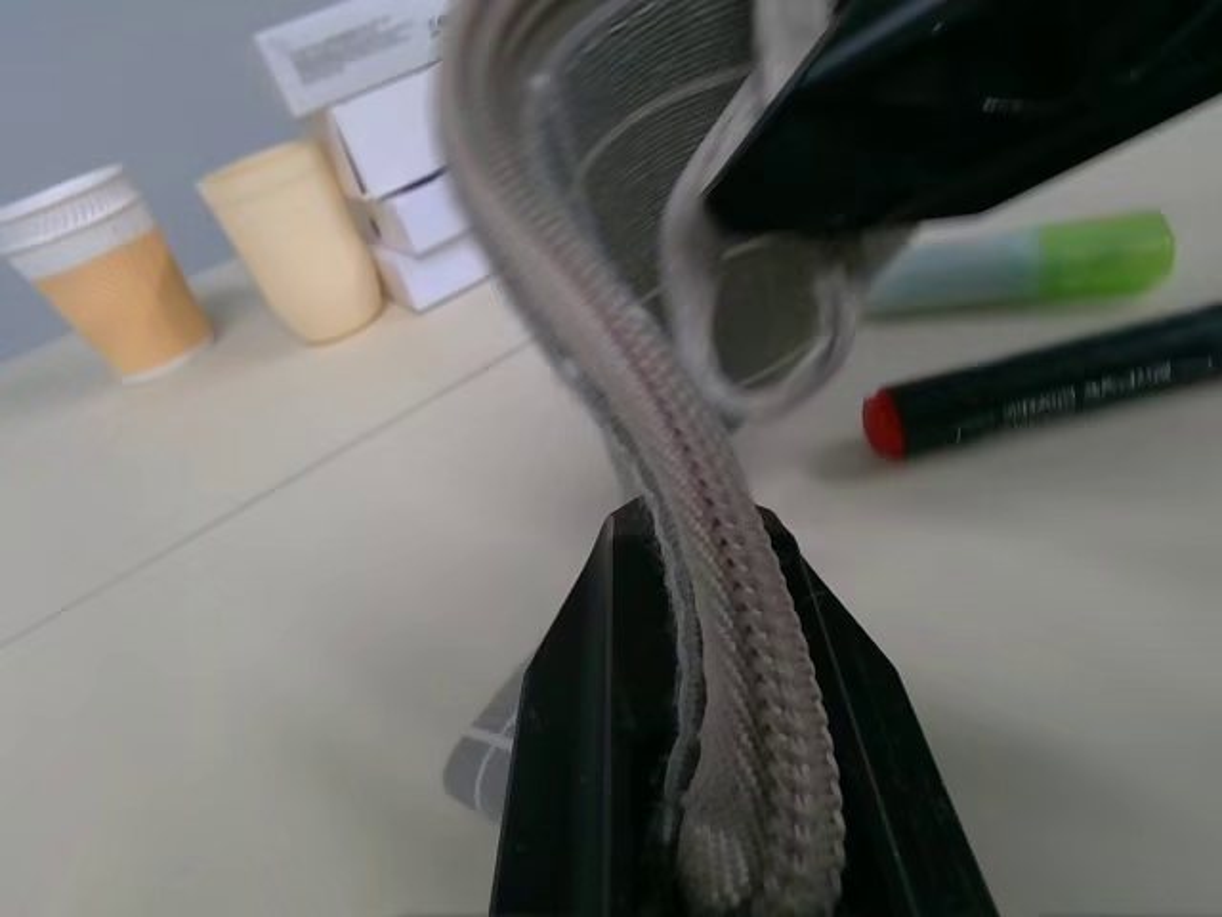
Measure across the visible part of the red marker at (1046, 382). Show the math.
Actual size ≈ 1.7 cm
Opposite edges: (1038, 349), (1055, 418)
Size in pixels = √((1055 - 1038)² + (418 - 349)²) = 71 px
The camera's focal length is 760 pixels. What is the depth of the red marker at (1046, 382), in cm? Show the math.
Depth = focal length × actual size / size in pixels = 760 × 1.7 / 71 = 18.2 cm
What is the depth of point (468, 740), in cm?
15.1
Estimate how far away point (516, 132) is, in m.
0.080
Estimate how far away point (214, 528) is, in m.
0.255
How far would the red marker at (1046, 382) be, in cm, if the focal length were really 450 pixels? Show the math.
Depth = focal length × actual size / size in pixels = 450 × 1.7 / 71 = 10.8 cm
